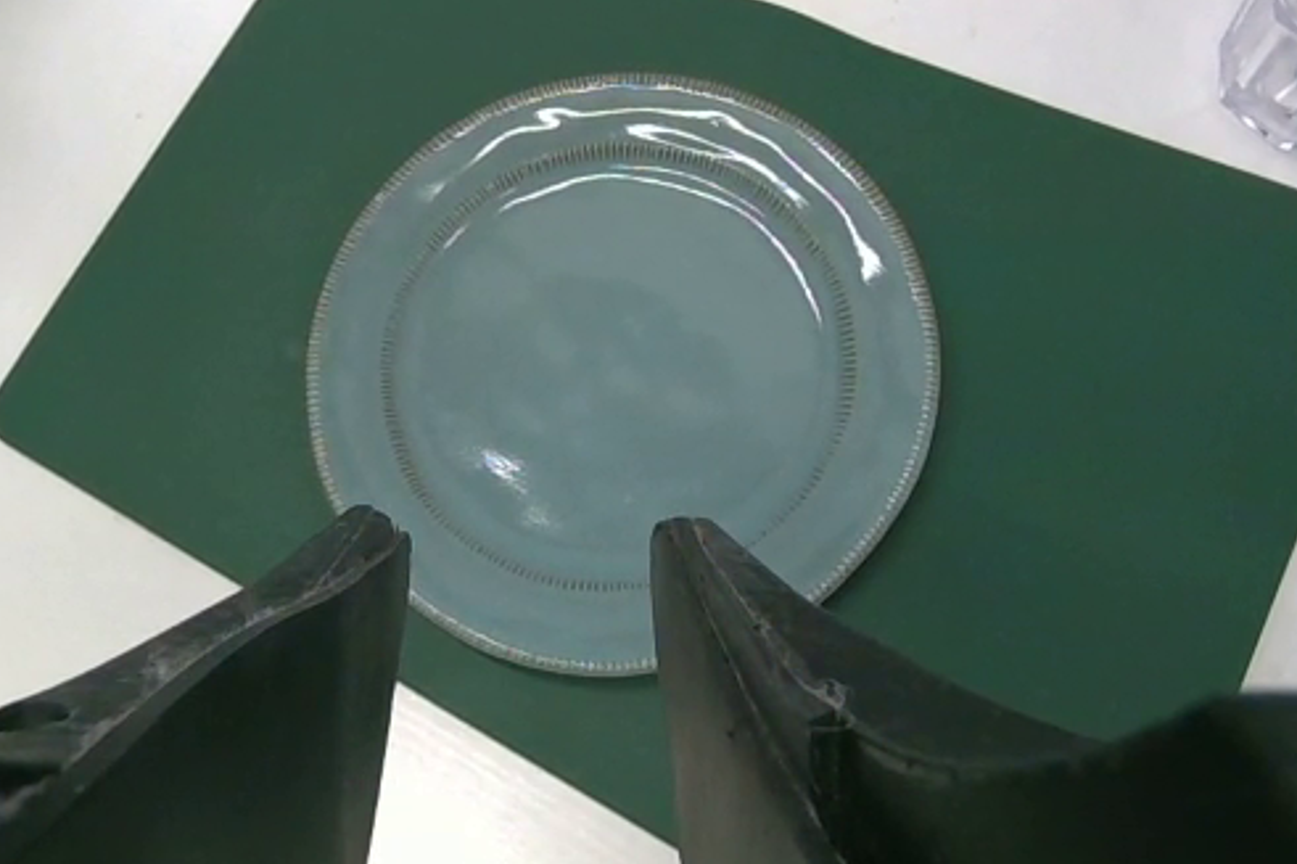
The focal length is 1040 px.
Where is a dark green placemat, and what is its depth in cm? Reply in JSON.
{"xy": [1158, 315], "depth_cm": 35.5}
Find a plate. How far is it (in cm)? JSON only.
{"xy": [630, 307], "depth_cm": 38.0}
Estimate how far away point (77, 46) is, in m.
0.468
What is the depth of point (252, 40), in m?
0.452
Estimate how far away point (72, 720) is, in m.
0.072
